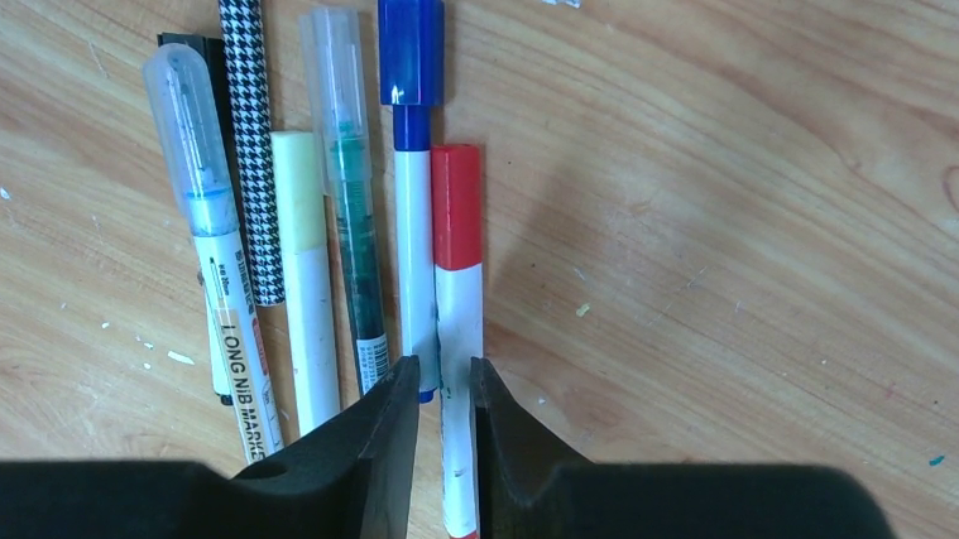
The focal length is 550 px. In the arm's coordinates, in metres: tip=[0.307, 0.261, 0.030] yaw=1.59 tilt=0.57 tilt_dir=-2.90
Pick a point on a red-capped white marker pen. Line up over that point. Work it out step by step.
Red-capped white marker pen: at (456, 290)
Where the gripper would land: (444, 371)
Gap right in the picture: about 0.004 m
Gap up in the picture: about 0.024 m
Picture right, in the arm's axes = (cos(yaw), sin(yaw)) = (cos(1.59), sin(1.59)) = (-0.019, 1.000)
Picture up, in the arm's axes = (-sin(yaw), cos(yaw)) = (-1.000, -0.019)
Move = gap right * picture right + gap up * picture up = 0.004 * (-0.019, 1.000) + 0.024 * (-1.000, -0.019) = (-0.024, 0.004) m
Target = tip + move = (0.307, 0.261) + (-0.024, 0.004) = (0.283, 0.265) m
Distance to move = sqrt((-0.024)^2 + 0.004^2) = 0.024 m
Lined up already (within 0.02 m)? 0.024 >= 0.02, so no
